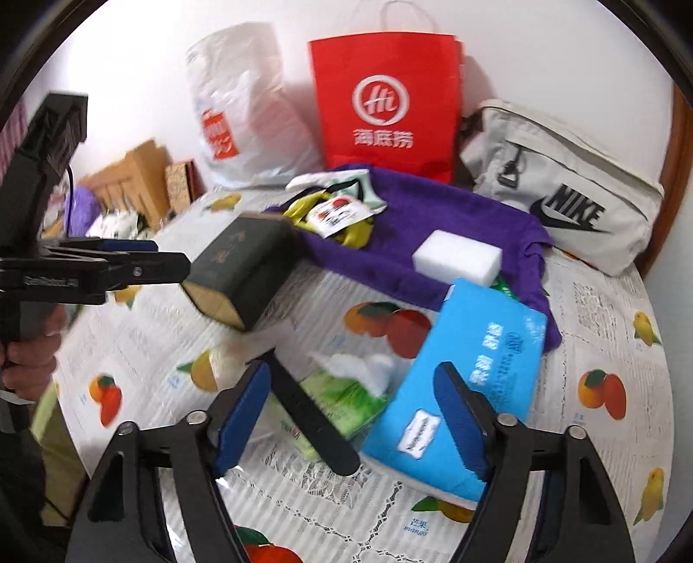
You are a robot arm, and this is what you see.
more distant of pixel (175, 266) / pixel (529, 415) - Pixel (529, 415).
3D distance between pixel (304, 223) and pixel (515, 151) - 0.310m.
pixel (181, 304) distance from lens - 0.287m.
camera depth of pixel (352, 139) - 0.397m.
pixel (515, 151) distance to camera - 0.283m.
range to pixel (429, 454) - 0.121m.
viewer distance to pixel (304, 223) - 0.316m.
